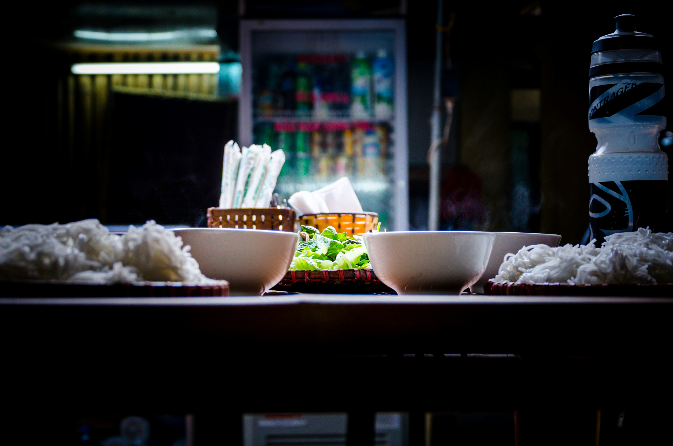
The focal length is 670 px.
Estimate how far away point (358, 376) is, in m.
0.49
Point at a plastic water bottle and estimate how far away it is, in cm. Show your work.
Pixel: (626, 133)
Endpoints: (626, 14), (626, 230)
Span in pixels = 230 - 14 = 216 px
Actual span ≈ 23.6 cm
Distance from the camera = focal length × actual span / span in pixels = 670 × 23.6 / 216 = 73.2 cm
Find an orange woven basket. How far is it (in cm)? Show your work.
Pixel: (252, 218)
Endpoints: (206, 215), (295, 219)
Span in pixels = √((295 - 206)² + (219 - 215)²) = 89 px
Actual span ≈ 11.6 cm
Distance from the camera = focal length × actual span / span in pixels = 670 × 11.6 / 89 = 87.3 cm
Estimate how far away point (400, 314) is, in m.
0.46
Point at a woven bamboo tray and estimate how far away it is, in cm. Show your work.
Pixel: (333, 281)
Endpoints: (271, 288), (395, 292)
Span in pixels = √((395 - 271)² + (292 - 288)²) = 124 px
Actual span ≈ 13.7 cm
Distance from the camera = focal length × actual span / span in pixels = 670 × 13.7 / 124 = 74.0 cm
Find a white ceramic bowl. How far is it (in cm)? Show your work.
Pixel: (429, 259)
Endpoints: (369, 259), (488, 259)
Span in pixels = 488 - 369 = 119 px
Actual span ≈ 10.9 cm
Distance from the camera = focal length × actual span / span in pixels = 670 × 10.9 / 119 = 61.4 cm
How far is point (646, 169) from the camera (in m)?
0.71
